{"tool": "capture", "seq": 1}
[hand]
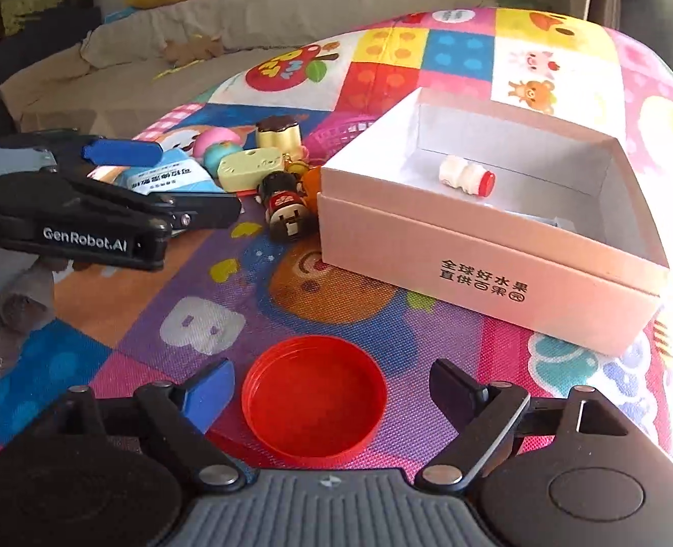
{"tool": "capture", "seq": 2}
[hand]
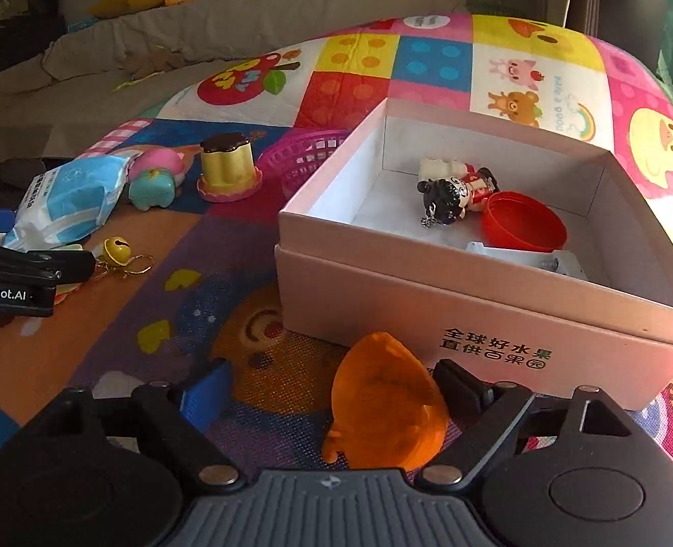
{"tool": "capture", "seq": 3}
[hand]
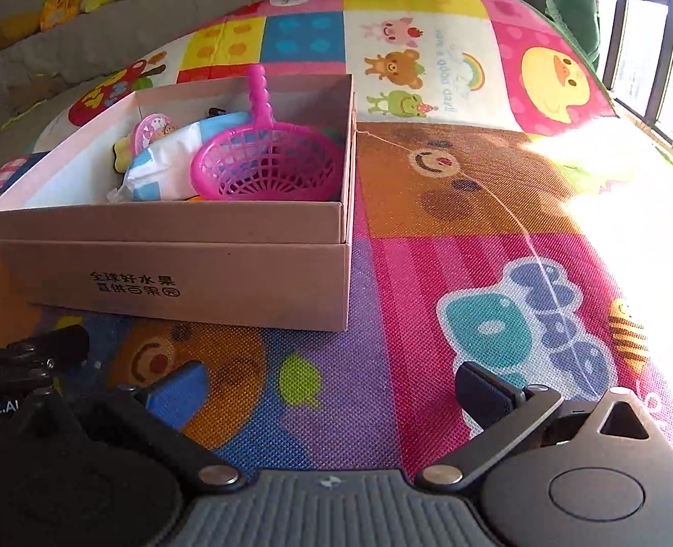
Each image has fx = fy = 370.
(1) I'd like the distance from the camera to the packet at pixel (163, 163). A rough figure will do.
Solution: 18 cm.
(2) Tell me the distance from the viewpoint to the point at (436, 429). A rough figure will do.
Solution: 14 cm.
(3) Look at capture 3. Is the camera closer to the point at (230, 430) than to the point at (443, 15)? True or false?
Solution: True.
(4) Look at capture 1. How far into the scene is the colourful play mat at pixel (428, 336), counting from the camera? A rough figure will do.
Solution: 20 cm.
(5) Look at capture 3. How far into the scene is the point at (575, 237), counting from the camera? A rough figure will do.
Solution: 23 cm.
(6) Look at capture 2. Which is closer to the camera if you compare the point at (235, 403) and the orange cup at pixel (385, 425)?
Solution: The orange cup at pixel (385, 425).
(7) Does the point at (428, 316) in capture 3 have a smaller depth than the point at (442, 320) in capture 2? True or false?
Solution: False.
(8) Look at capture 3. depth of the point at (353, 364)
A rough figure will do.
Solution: 16 cm.
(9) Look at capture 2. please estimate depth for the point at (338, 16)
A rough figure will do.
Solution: 101 cm.
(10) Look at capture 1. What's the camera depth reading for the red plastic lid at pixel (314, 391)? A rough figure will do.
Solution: 18 cm.
